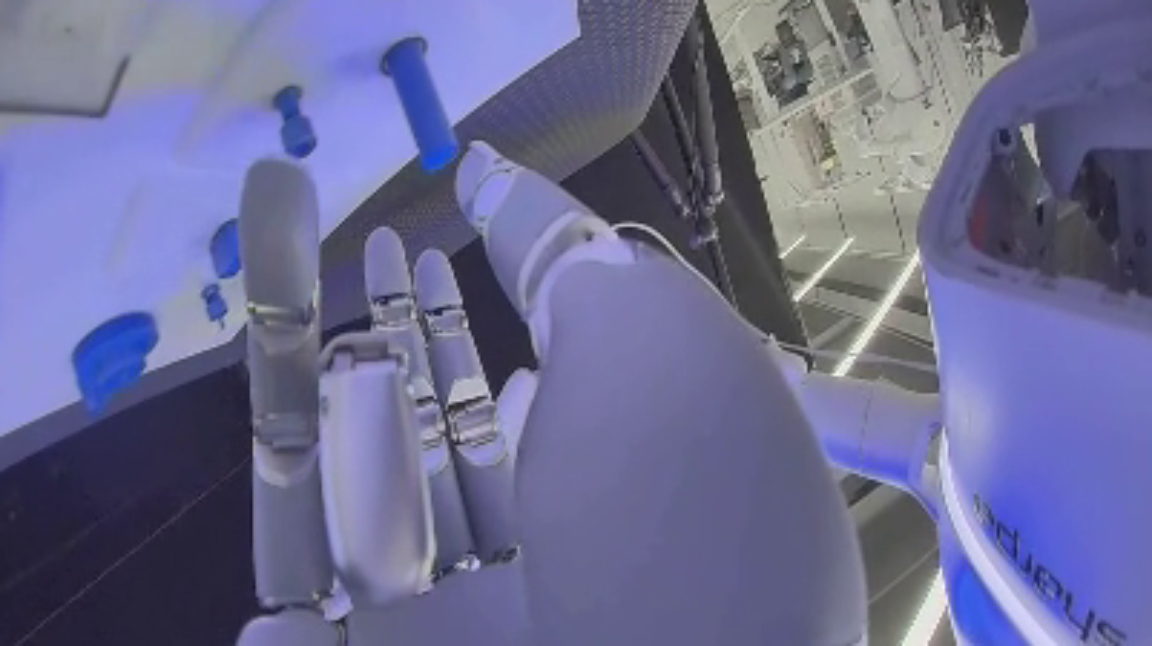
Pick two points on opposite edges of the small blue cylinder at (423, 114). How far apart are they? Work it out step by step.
Actual size ≈ 4.7 cm
Endpoints: (399, 44), (442, 169)
Size in pixels = √((442 - 399)² + (169 - 44)²) = 132 px
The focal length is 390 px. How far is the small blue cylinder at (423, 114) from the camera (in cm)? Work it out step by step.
Distance from the camera = focal length · actual size / size in pixels = 390 · 4.7 / 132 = 13.9 cm
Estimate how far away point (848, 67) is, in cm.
225.4
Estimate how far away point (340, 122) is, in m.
0.155
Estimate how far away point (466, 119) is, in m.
0.243
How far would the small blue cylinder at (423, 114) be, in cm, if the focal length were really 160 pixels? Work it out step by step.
Distance from the camera = focal length · actual size / size in pixels = 160 · 4.7 / 132 = 5.7 cm
